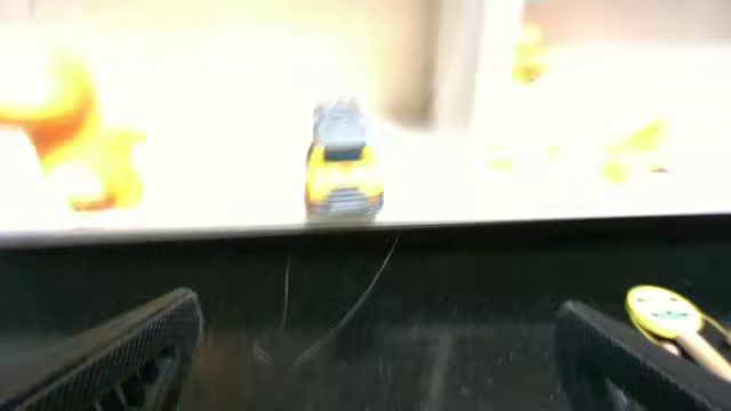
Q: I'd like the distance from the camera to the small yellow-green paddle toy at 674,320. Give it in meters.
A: From the look of it, the small yellow-green paddle toy at 674,320 is 0.298 meters from the camera.
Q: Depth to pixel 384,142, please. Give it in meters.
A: From the look of it, pixel 384,142 is 0.407 meters from the camera.
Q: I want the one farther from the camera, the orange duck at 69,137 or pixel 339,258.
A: Ranking the orange duck at 69,137 and pixel 339,258 by depth, the farther comes out as pixel 339,258.
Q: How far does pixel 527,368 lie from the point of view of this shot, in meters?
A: The z-distance from the camera to pixel 527,368 is 0.291 meters.
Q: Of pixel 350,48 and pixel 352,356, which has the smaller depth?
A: Out of pixel 350,48 and pixel 352,356, closest to the camera is pixel 352,356.
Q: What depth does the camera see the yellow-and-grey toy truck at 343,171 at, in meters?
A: Along the camera's viewing axis, the yellow-and-grey toy truck at 343,171 is 0.278 meters out.
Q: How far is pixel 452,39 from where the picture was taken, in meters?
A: The scene depth at pixel 452,39 is 0.315 meters.
